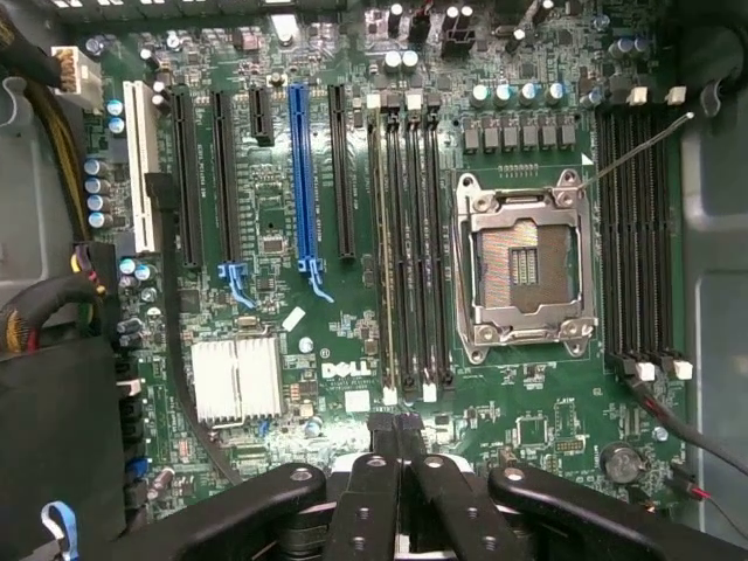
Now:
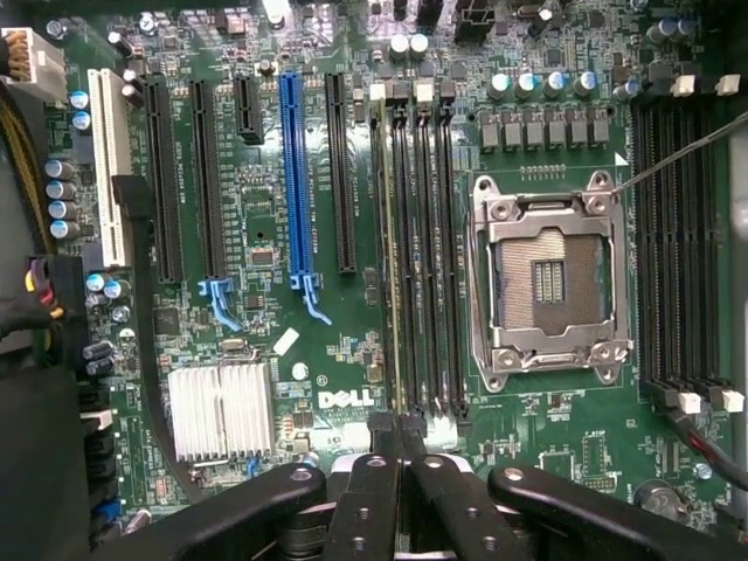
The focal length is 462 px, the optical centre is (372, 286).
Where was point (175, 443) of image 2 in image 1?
[197, 408]
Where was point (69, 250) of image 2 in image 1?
[104, 238]
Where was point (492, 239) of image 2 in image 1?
[474, 228]
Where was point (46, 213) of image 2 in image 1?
[85, 206]
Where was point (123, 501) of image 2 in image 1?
[149, 460]
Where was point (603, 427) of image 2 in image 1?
[573, 394]
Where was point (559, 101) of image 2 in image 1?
[532, 108]
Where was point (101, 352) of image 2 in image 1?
[131, 327]
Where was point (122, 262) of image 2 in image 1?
[151, 248]
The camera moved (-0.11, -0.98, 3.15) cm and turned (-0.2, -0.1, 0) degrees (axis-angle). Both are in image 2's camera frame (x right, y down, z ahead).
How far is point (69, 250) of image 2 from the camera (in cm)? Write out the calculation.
Same point in image 1: (104, 238)
Lens distortion: small
Without the rotation = (104, 238) rotated by (0.2, 0.1, 0) degrees = (105, 236)
Parallax in x = 105 - 69 = 36 px
Pixels from centre = 105 - 372 = -267 px
Depth = (focal length × move right - pixels from centre × move ahead) / parallax = (462 × (-0.11) - (-267) × 3.15) / 36 = (-50.82 - (-841.05)) / 36 = 790.23 / 36 = 22.0 cm
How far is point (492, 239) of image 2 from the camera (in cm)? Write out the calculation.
Same point in image 1: (474, 228)
Lens distortion: small
Without the rotation = (474, 228) rotated by (0.2, 0.1, 0) degrees = (475, 226)
Parallax in x = 475 - 492 = -17 px
Pixels from centre = 475 - 372 = 103 px
Depth = (focal length × move right - pixels from centre × move ahead) / parallax = (462 × (-0.11) - 103 × 3.15) / (-17) = (-50.82 - 324.45) / (-17) = -375.27 / (-17) = 22.1 cm
